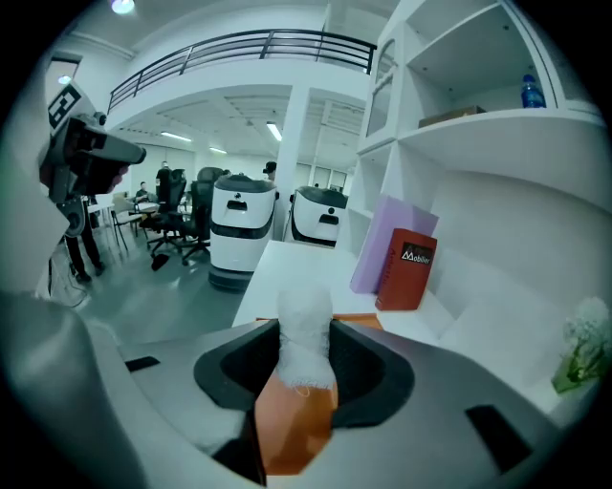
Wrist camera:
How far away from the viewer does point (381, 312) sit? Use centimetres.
39.1 centimetres
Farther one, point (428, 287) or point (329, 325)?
point (428, 287)
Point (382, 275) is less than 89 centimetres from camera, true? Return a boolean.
true
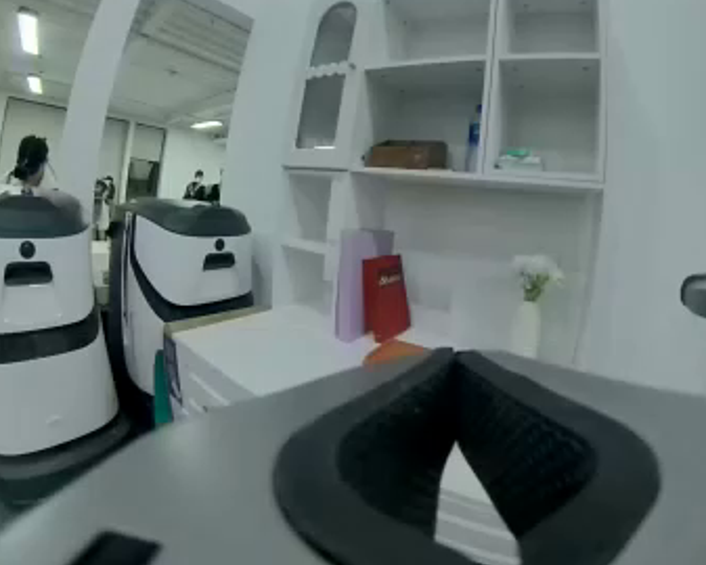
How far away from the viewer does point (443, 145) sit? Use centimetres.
88.1 centimetres
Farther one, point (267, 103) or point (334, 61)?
point (267, 103)
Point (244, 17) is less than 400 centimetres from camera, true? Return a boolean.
true
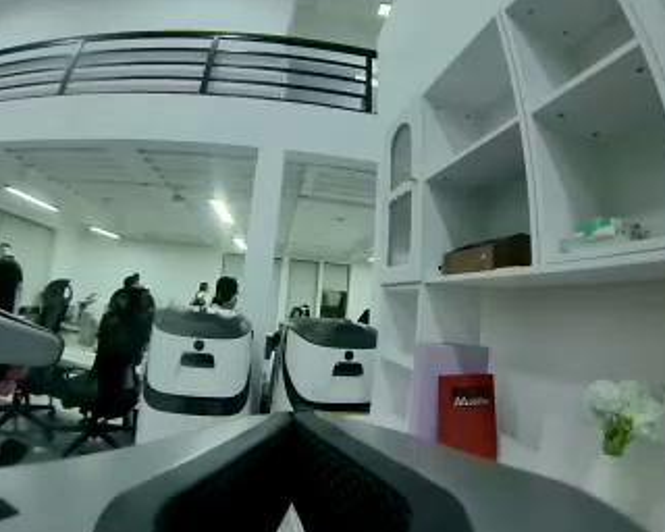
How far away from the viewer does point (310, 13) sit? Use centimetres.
324.5 centimetres
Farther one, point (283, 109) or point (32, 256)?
point (32, 256)
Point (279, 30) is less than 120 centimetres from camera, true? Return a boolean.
false
